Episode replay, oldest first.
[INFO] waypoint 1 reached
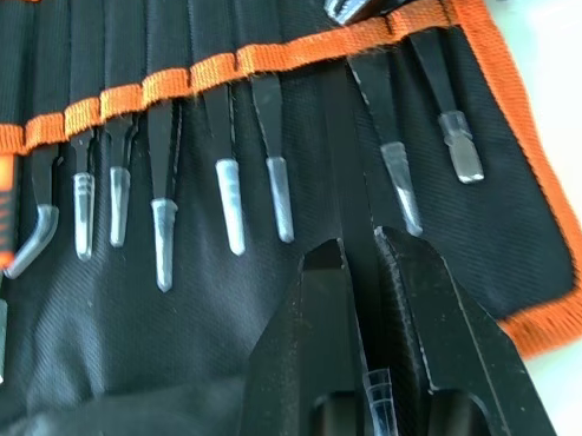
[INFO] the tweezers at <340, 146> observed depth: 12 centimetres
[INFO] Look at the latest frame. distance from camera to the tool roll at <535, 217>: 11 centimetres
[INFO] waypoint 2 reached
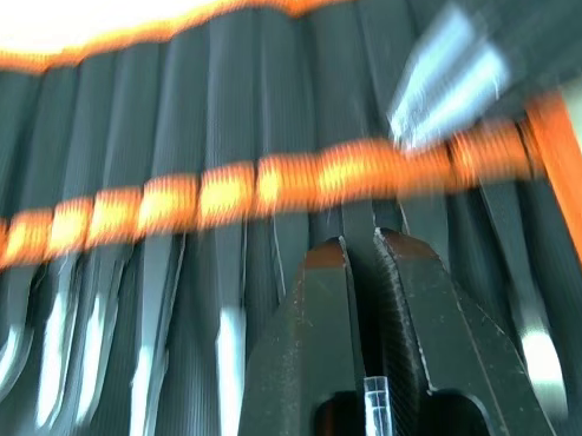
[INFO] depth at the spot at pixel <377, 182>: 11 centimetres
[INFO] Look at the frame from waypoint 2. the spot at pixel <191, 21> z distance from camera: 14 centimetres
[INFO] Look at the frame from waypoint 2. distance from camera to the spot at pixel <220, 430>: 10 centimetres
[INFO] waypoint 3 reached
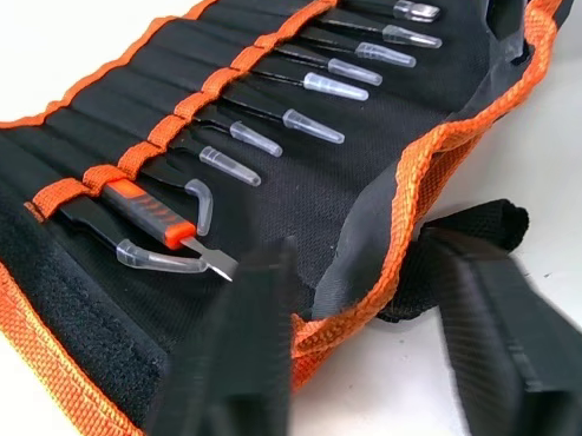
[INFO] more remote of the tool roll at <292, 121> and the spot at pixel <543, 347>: the tool roll at <292, 121>
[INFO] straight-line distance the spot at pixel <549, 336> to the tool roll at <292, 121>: 12 centimetres
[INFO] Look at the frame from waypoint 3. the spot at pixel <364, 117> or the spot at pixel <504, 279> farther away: the spot at pixel <364, 117>
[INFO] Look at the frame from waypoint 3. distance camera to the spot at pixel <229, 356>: 6 centimetres
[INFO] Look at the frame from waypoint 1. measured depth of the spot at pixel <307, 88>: 13 centimetres
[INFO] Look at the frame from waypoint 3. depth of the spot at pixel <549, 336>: 6 centimetres
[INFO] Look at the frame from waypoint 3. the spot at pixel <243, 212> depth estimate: 14 centimetres
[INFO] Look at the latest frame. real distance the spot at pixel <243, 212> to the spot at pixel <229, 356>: 8 centimetres
